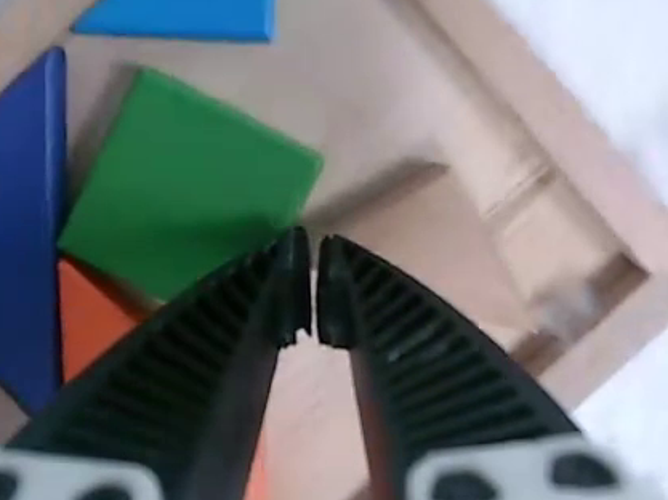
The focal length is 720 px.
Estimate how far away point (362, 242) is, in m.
0.135
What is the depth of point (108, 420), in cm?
8.4
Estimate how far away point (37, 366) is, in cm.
13.0
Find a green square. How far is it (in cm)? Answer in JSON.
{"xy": [194, 185], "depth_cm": 12.9}
